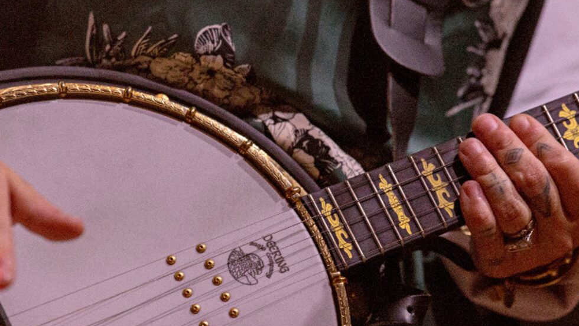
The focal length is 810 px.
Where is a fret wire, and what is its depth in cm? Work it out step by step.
Pixel: (365, 216)
Edge pixels: (347, 180), (384, 253)
Apparent size = sqrt((384 - 347)^2 + (253 - 180)^2) = 82 px
Real size ≈ 4.8 cm
Depth = focal length * real size / apparent size = 810 * 4.8 / 82 = 47.4 cm
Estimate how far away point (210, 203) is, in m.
0.460
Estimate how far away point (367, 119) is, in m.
0.554
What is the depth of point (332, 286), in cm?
45.9
